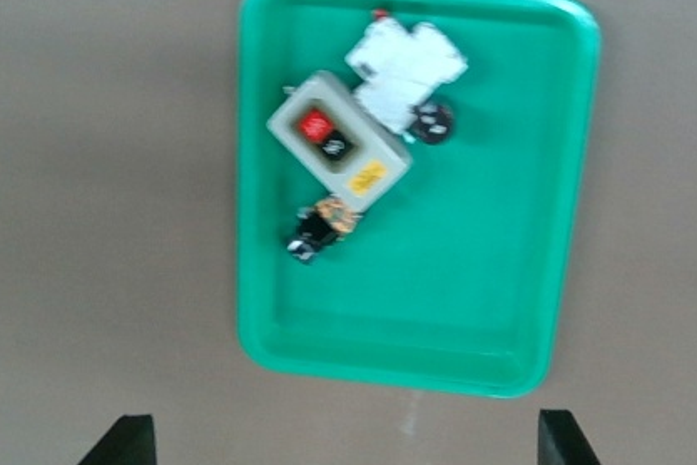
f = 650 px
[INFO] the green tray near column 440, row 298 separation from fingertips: 39.8 centimeters
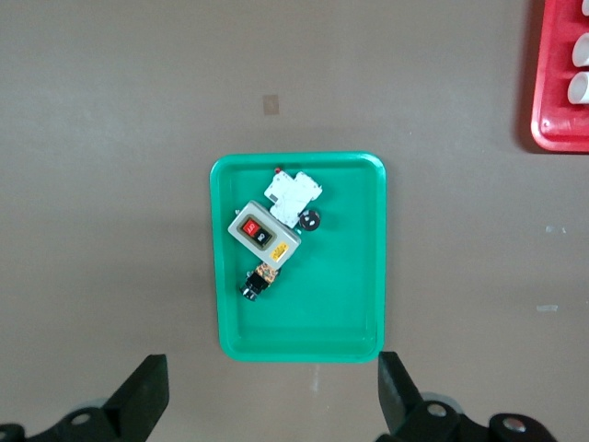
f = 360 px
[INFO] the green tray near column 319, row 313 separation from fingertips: 43.4 centimeters
